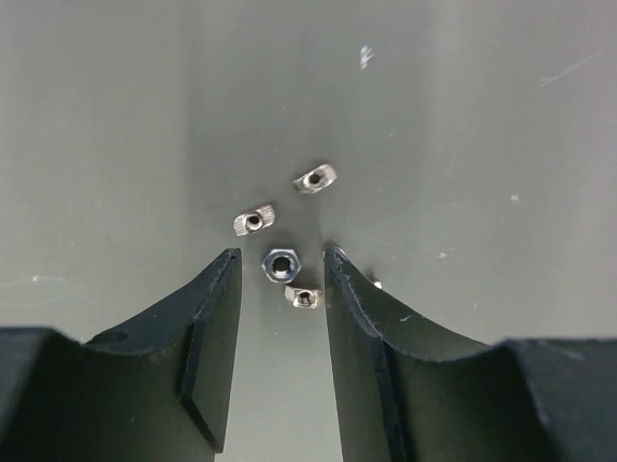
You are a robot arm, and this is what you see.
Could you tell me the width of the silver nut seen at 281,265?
About 14 millimeters

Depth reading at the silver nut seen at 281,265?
About 161 millimeters

